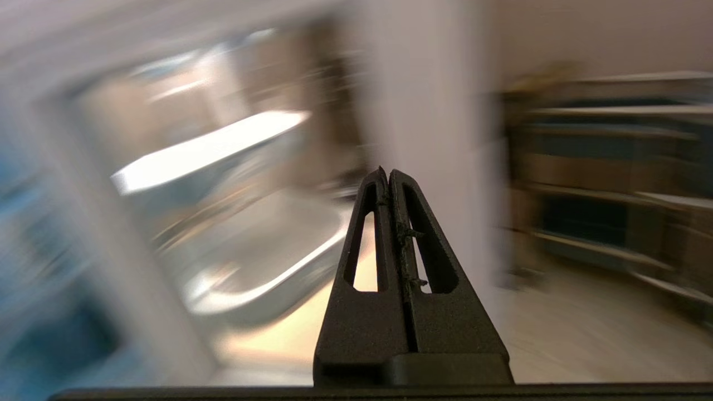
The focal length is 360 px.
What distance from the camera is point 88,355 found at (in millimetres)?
498

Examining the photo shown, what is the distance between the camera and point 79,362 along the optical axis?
0.49 meters
